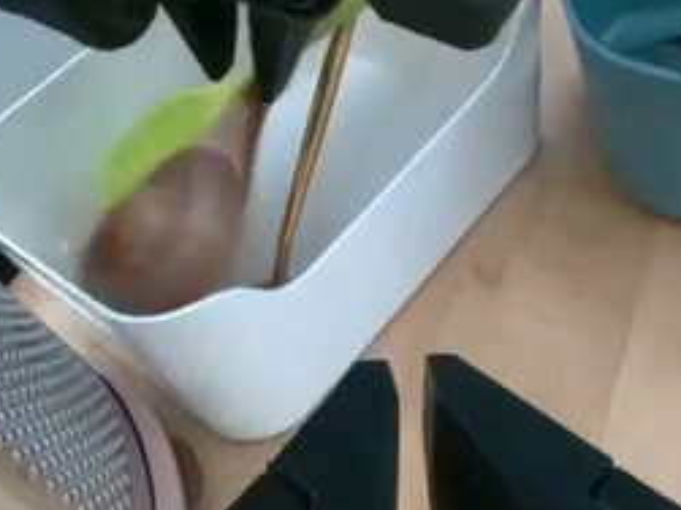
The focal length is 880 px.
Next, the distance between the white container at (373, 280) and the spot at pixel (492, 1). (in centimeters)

11.5 centimeters

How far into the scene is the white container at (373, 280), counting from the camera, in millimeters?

286 millimeters

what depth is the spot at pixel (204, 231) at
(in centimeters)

31.0 centimeters

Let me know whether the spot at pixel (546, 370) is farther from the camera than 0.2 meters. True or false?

True

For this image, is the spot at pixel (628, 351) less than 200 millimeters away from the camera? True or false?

False

